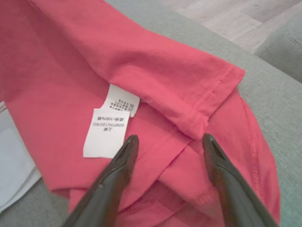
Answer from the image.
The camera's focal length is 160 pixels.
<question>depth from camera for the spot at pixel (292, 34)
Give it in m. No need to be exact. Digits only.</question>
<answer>0.29</answer>
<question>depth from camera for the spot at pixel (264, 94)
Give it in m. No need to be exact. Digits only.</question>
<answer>0.16</answer>
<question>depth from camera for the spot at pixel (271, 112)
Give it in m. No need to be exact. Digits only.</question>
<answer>0.15</answer>
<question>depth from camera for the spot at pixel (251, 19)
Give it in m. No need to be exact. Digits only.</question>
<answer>0.92</answer>
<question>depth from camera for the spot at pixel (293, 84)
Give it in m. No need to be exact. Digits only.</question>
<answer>0.18</answer>
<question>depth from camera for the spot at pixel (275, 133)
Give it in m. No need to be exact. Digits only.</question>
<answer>0.13</answer>
